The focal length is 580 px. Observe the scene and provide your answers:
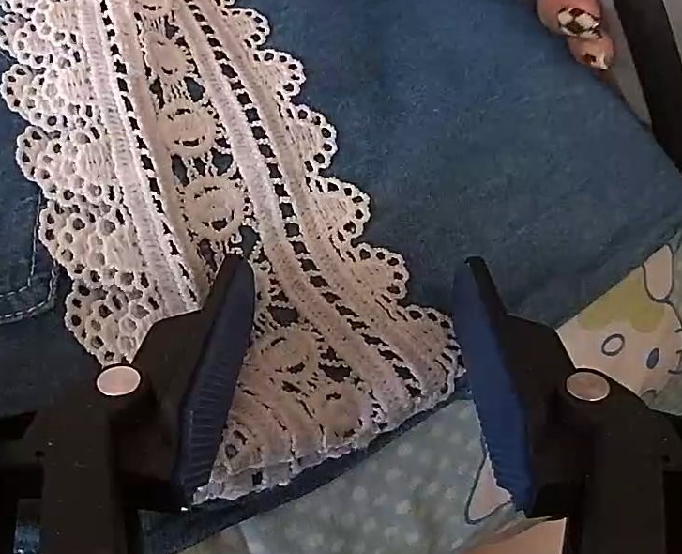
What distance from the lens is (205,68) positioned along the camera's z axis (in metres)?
0.13

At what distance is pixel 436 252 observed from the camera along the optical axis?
139mm

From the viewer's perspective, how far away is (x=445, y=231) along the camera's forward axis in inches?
5.61

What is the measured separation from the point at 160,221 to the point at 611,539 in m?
0.10

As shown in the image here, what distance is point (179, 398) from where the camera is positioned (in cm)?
8.1

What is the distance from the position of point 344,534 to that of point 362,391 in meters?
0.04

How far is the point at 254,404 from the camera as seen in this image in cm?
10.9

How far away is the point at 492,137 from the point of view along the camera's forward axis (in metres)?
0.16

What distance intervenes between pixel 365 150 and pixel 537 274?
56mm

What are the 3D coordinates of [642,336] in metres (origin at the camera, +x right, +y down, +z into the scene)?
(0.097, 0.024, 0.171)

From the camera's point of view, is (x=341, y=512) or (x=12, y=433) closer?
(x=12, y=433)

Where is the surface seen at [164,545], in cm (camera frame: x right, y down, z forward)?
(-3.4, 5.5, 10.4)

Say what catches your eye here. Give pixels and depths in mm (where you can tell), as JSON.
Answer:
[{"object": "white lace band", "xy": [183, 121]}, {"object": "plain denim leg panel", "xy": [445, 63], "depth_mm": 160}]

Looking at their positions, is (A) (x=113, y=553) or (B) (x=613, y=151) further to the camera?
(B) (x=613, y=151)

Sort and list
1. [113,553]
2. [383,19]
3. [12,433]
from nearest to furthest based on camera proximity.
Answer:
[113,553] < [12,433] < [383,19]

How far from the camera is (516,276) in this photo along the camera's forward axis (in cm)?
14.5

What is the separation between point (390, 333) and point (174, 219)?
0.05 m

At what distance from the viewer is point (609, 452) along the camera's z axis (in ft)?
0.22
